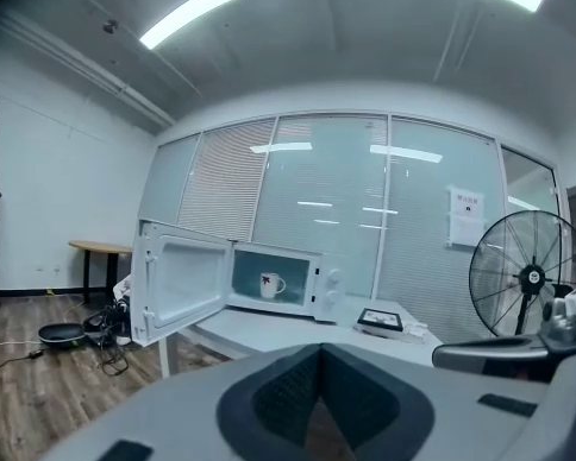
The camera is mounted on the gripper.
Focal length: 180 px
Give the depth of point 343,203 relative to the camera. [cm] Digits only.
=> 137.2
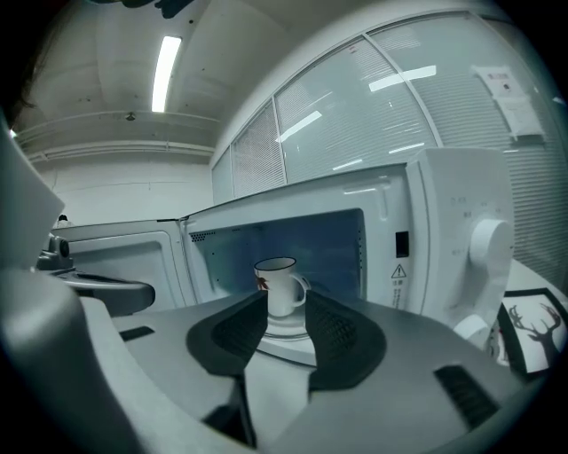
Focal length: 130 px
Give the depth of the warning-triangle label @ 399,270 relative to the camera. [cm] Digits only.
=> 9.2
